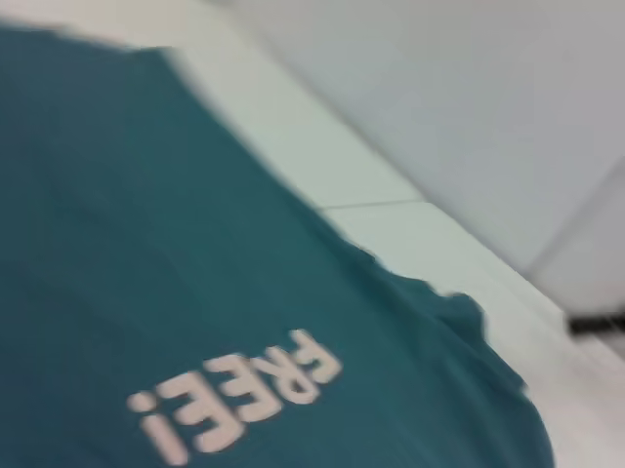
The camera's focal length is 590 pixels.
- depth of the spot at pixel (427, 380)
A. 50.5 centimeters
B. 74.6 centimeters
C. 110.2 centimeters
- A
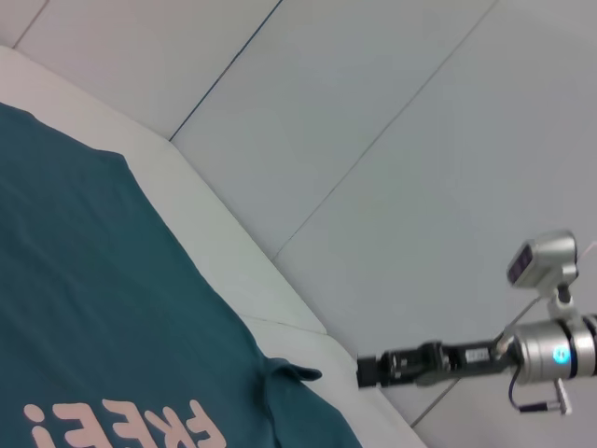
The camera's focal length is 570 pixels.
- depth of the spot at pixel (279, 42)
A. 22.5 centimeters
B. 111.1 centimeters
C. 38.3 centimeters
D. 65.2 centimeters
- B
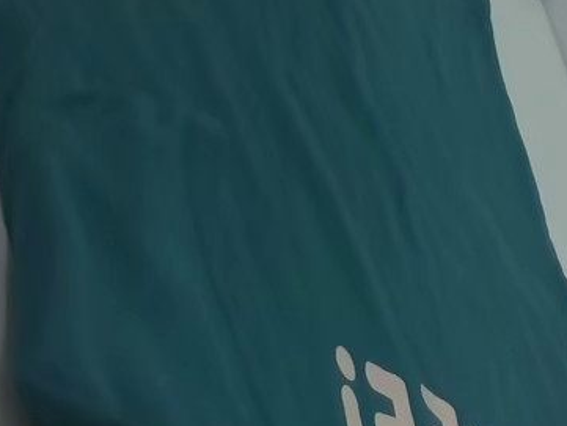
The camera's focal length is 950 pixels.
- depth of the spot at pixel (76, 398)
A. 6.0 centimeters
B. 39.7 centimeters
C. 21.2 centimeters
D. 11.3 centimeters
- C
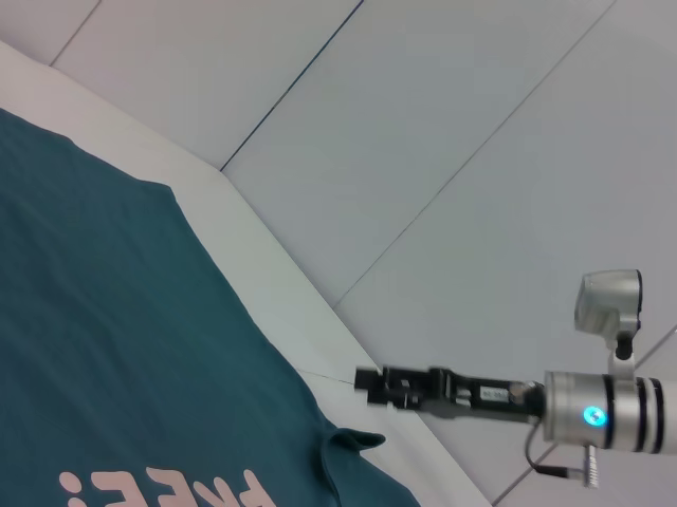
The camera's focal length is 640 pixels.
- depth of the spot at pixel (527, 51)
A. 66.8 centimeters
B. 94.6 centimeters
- B
